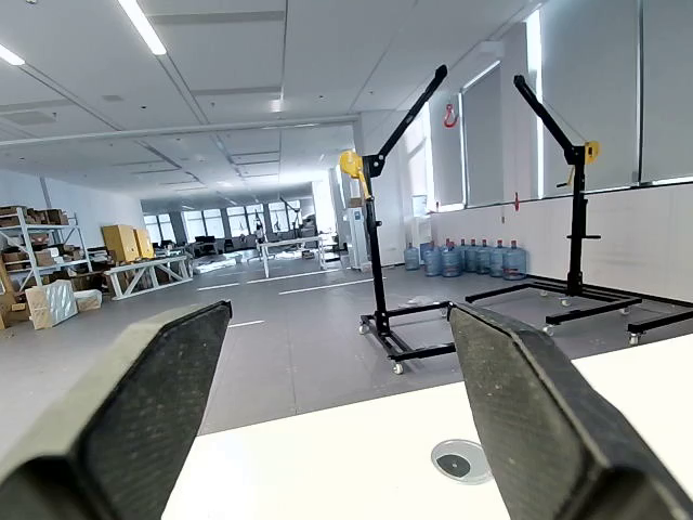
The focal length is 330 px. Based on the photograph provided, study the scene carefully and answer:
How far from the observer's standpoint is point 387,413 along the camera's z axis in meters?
0.405

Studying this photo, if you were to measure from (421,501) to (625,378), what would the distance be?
323 millimetres

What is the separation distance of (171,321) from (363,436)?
1.133 ft

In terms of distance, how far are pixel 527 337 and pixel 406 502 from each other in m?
0.277

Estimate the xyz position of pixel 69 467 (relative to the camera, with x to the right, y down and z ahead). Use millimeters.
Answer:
(-38, 25, 44)

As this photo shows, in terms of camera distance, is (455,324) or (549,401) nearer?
(549,401)

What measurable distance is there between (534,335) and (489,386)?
0.052ft

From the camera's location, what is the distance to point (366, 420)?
1.299 feet

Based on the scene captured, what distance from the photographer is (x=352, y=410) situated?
423 mm

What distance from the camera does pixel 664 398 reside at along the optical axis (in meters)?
0.366

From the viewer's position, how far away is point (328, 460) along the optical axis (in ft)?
1.113

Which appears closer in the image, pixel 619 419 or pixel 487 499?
pixel 619 419

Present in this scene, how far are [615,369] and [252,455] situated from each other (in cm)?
47.0

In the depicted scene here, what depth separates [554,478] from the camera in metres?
0.053

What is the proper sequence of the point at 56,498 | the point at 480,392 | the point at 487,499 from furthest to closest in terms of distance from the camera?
the point at 487,499, the point at 480,392, the point at 56,498

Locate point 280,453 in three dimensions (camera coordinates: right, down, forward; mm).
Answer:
(-71, 185, 359)

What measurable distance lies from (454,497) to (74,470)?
0.309m

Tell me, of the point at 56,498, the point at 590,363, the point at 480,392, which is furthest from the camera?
the point at 590,363

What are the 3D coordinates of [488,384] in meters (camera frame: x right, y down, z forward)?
(0.032, 0.023, 0.075)

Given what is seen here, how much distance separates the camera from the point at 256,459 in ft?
1.160

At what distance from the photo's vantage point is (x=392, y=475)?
0.311 m

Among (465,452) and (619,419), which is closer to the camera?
(619,419)

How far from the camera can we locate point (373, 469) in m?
0.320
